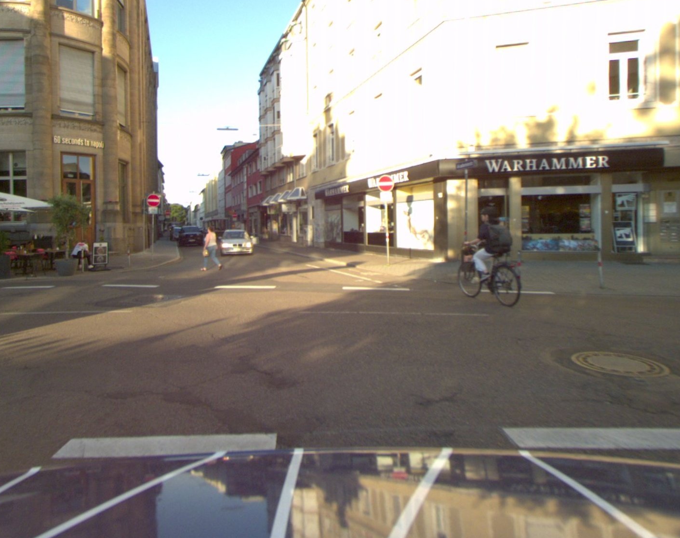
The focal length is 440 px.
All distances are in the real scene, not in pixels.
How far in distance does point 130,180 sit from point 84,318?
20.0m

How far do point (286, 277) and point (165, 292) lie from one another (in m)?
3.92

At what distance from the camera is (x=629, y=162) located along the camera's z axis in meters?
14.2

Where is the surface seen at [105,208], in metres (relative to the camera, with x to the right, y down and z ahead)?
(-12.65, -3.24, 22.09)

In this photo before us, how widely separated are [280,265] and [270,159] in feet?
79.0

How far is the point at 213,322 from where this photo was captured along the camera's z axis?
7.23m

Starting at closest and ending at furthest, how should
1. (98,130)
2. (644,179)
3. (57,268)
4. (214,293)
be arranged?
1. (214,293)
2. (644,179)
3. (57,268)
4. (98,130)

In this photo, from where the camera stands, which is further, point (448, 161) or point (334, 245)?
point (334, 245)

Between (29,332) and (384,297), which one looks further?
(384,297)

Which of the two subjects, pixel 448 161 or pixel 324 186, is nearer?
pixel 448 161

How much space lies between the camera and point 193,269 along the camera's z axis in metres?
17.0

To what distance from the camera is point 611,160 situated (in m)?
14.3

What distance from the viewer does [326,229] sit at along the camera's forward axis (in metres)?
27.9

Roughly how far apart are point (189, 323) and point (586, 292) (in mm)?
8908

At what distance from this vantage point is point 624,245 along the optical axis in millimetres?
15290

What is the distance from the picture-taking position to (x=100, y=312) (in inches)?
315

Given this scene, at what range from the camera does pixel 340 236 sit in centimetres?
2579

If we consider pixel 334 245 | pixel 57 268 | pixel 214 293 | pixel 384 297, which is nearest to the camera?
pixel 384 297

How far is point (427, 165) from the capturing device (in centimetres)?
1679

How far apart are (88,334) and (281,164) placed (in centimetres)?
3204

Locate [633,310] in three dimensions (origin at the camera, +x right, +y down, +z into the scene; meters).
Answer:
(5.28, 0.70, 8.73)

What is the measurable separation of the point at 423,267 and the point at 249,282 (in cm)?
661

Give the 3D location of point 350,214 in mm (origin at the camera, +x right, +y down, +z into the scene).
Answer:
(375, -3158, 25147)
